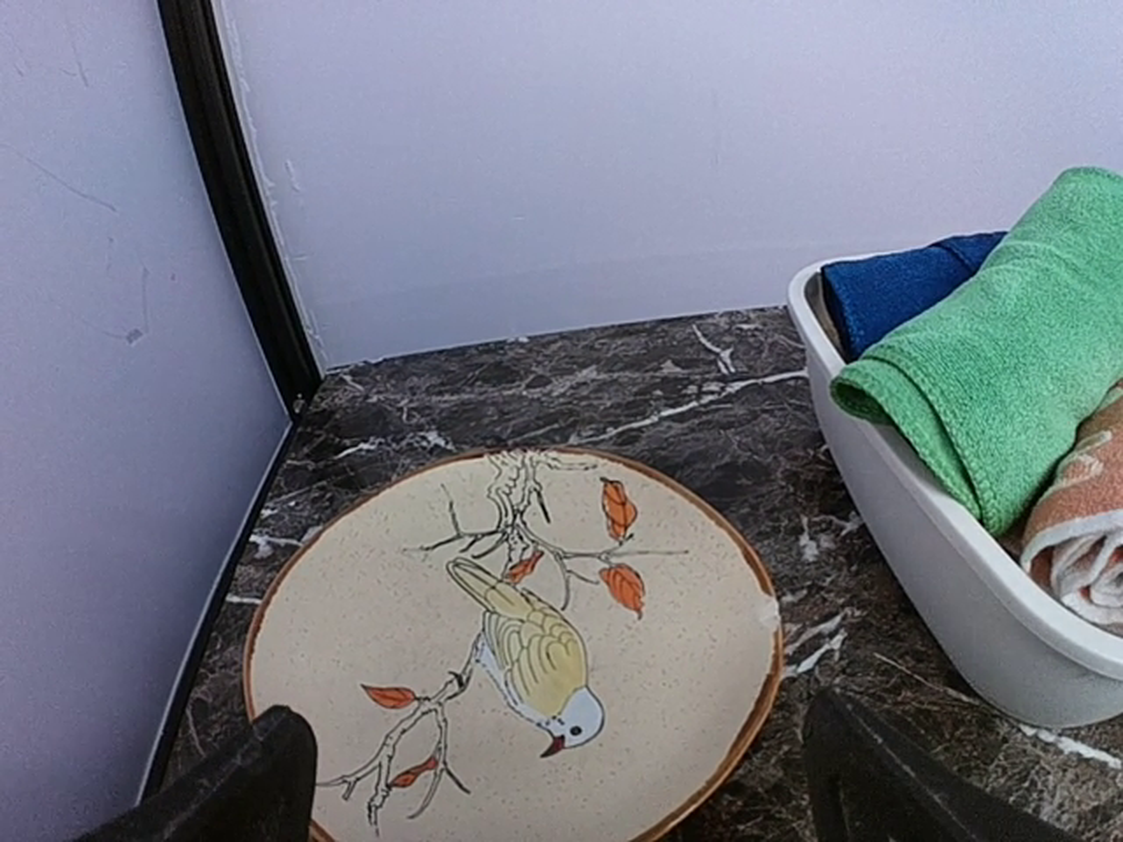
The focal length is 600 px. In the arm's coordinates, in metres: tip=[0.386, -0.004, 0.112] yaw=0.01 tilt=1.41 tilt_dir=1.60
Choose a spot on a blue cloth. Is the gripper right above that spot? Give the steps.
Blue cloth: pixel (904, 290)
Where the gripper would land: below the picture
Offset right in the picture ~ 0.158 m
Offset up in the picture ~ 0.177 m
Picture right, in the arm's axes = (cos(yaw), sin(yaw)) = (cos(0.01), sin(0.01)) = (1.000, 0.010)
Picture up, in the arm's axes = (-sin(yaw), cos(yaw)) = (-0.010, 1.000)
Move = offset right * picture right + offset up * picture up = 0.158 * (1.000, 0.010) + 0.177 * (-0.010, 1.000) = (0.156, 0.179) m
New position = tip + move = (0.386, -0.004) + (0.156, 0.179) = (0.542, 0.175) m
Distance to move = sqrt(0.156**2 + 0.179**2) = 0.237 m
Lined up (within 0.02 m)? 0.237 >= 0.02, so no
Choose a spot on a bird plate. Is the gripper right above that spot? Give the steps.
Bird plate: pixel (350, 632)
Where the gripper would land: below the picture
Offset right in the picture ~ -0.095 m
Offset up in the picture ~ 0.096 m
Picture right, in the arm's axes = (cos(yaw), sin(yaw)) = (cos(0.01), sin(0.01)) = (1.000, 0.010)
Picture up, in the arm's axes = (-sin(yaw), cos(yaw)) = (-0.010, 1.000)
Move = offset right * picture right + offset up * picture up = -0.095 * (1.000, 0.010) + 0.096 * (-0.010, 1.000) = (-0.096, 0.095) m
New position = tip + move = (0.386, -0.004) + (-0.096, 0.095) = (0.290, 0.091) m
Distance to move = sqrt((-0.096)**2 + 0.095**2) = 0.135 m
Lined up (within 0.02 m)? 0.135 >= 0.02, so no
